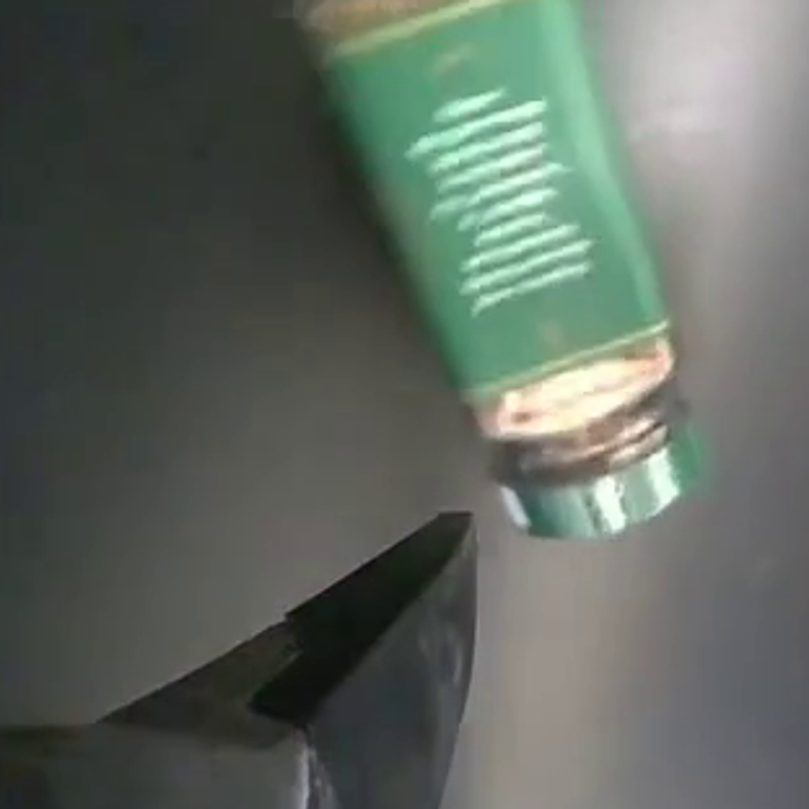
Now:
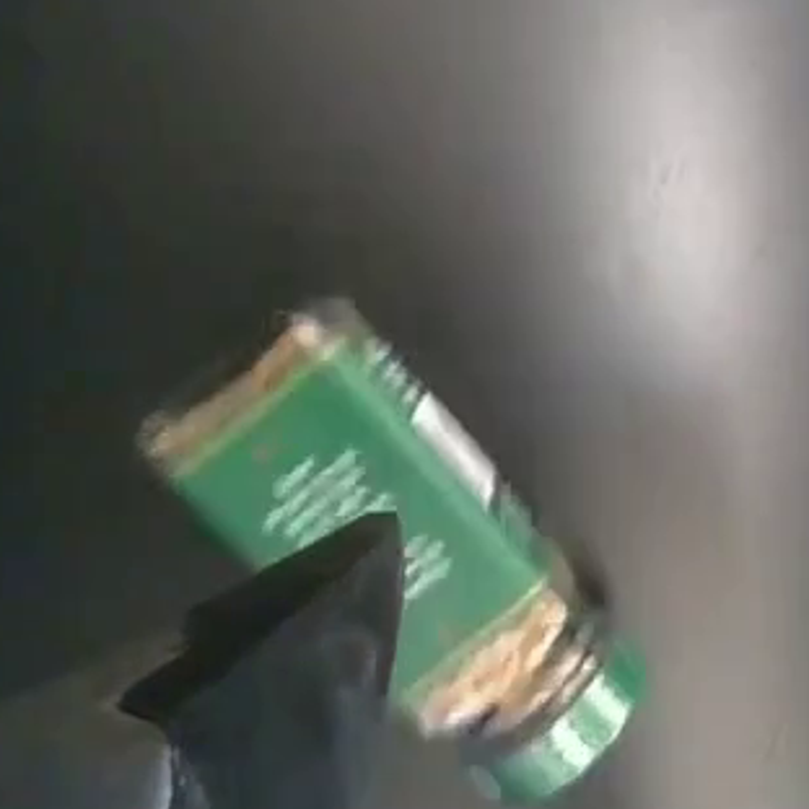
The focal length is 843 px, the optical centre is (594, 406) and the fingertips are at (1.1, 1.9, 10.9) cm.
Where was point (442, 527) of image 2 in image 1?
[594, 226]
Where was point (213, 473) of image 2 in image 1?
[383, 63]
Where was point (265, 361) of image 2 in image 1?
out of view
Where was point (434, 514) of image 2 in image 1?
[589, 211]
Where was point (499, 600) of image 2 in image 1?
[618, 324]
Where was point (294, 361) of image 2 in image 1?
out of view
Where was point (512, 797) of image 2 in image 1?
[538, 530]
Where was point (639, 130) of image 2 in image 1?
out of view
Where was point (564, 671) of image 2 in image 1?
[630, 431]
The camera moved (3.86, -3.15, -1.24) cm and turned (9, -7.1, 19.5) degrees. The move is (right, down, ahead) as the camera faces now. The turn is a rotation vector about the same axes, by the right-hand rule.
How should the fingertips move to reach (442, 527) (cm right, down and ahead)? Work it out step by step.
In image 1: (594, 226)
Lens distortion: small
With the camera's turn undone = (594, 226) rotated by (-9, 7.1, -19.5) degrees = (659, 351)
Parallax in x = 659 - 442 = 217 px
Pixels from centre = 659 - 594 = 65 px
Depth = (focal length * move right - pixels from centre * move ahead) / parallax = (843 * 3.86 - 65 * (-1.24)) / 217 = (3253.98 - (-80.6)) / 217 = 3334.58 / 217 = 15.4 cm
Right of the camera = (x - centre x) * depth / focal length = (442 - 594) * 15.4 / 843 = -2.8 cm
Down from the camera = (y - centre y) * depth / focal length = (527 - 406) * 15.4 / 843 = 2.2 cm
Offset = (right, down, depth) - fingertips = (-2.8, 2.2, 15.4) - (1.1, 1.9, 10.9) = (-3.9, 0.3, 4.5) cm
Is that point where the fingertips would close? no
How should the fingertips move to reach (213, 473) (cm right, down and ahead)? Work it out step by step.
In image 1: (383, 63)
Lens distortion: small
With the camera's turn undone = (383, 63) rotated by (-9, 7.1, -19.5) degrees = (423, 280)
Parallax in x = 423 - 213 = 210 px
Pixels from centre = 423 - 594 = -171 px
Depth = (focal length * move right - pixels from centre * move ahead) / parallax = (843 * 3.86 - (-171) * (-1.24)) / 210 = (3253.98 - 212.04) / 210 = 3041.94 / 210 = 14.5 cm
Right of the camera = (x - centre x) * depth / focal length = (213 - 594) * 14.5 / 843 = -6.6 cm
Down from the camera = (y - centre y) * depth / focal length = (473 - 406) * 14.5 / 843 = 1.2 cm
Offset = (right, down, depth) - fingertips = (-6.6, 1.2, 14.5) - (1.1, 1.9, 10.9) = (-7.7, -0.7, 3.6) cm
Is that point where the fingertips would close? no
